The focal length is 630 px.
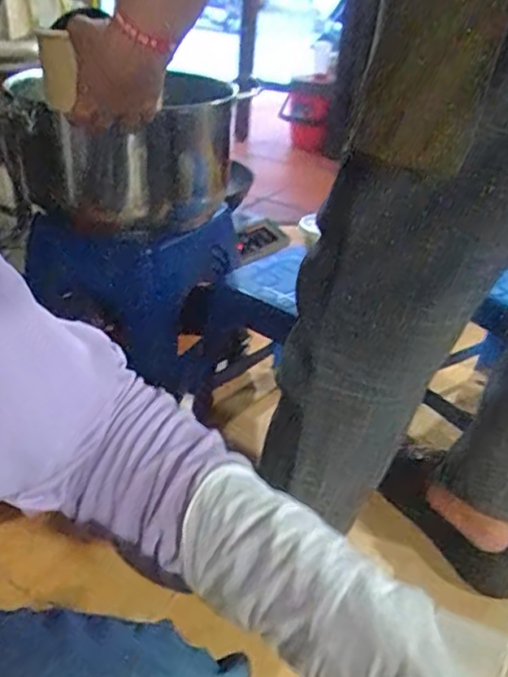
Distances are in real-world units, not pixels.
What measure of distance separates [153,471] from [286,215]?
6.257 ft

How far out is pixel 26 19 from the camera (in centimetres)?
136.3

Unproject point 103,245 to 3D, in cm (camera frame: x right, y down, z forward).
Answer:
(-21.7, -13.4, 90.2)

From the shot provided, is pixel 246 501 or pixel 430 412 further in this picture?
pixel 430 412

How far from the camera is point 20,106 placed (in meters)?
0.832

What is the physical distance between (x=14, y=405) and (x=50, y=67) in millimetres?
554

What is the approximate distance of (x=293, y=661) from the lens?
0.869ft

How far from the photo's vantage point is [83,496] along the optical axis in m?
0.363

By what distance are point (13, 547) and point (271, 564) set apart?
2.176 ft

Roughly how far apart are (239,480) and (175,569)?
5.9cm

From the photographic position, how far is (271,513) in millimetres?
294

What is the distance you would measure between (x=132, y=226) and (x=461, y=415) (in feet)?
1.896

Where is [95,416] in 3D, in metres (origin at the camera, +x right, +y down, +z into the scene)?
(-0.088, 0.043, 0.346)

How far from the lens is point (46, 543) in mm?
820

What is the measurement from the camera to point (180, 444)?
34.1 cm

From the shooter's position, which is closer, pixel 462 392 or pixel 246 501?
pixel 246 501

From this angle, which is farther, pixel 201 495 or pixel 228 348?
pixel 228 348

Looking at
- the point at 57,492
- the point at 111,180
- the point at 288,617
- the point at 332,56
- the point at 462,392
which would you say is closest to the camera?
the point at 288,617

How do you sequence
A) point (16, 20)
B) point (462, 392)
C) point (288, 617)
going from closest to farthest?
point (288, 617) < point (462, 392) < point (16, 20)

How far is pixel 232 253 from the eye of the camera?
0.995 meters

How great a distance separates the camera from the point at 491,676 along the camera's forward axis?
8.63 inches

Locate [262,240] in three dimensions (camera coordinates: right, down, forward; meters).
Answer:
(0.019, -0.236, 1.515)

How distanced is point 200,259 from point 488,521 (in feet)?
1.798
